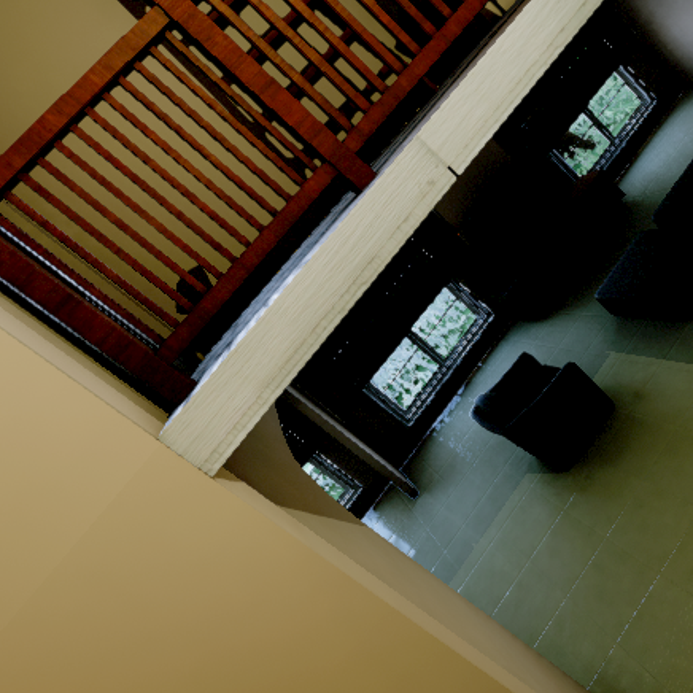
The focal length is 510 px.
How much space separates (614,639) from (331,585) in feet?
8.38

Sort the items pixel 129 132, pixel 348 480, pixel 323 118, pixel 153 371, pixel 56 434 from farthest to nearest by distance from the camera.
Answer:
1. pixel 348 480
2. pixel 323 118
3. pixel 129 132
4. pixel 153 371
5. pixel 56 434

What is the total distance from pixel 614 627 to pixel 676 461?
1.20 metres

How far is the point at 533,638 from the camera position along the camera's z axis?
3762 millimetres

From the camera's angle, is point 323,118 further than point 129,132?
Yes

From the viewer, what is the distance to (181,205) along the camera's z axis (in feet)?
11.2

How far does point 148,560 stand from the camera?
1.59 m

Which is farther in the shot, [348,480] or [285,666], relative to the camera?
[348,480]

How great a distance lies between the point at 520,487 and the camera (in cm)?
483

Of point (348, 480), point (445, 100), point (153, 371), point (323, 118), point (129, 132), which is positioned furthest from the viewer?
point (348, 480)

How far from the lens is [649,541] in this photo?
11.3ft

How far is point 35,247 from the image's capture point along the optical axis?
5.55 feet

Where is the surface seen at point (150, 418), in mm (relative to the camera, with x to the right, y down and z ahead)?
(-608, 215, 1666)

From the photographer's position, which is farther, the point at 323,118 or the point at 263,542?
the point at 323,118

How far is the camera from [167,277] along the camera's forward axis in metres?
3.46

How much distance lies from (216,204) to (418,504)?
422cm

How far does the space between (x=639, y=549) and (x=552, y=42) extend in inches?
129

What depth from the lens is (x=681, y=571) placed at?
316cm

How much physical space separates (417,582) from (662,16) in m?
8.30

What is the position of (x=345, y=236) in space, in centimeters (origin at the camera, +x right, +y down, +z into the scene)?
(0, -36, 160)

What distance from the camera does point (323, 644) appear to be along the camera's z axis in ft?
5.64

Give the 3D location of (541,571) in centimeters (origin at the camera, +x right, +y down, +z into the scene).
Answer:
(152, 172, 405)

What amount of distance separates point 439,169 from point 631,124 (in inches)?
293
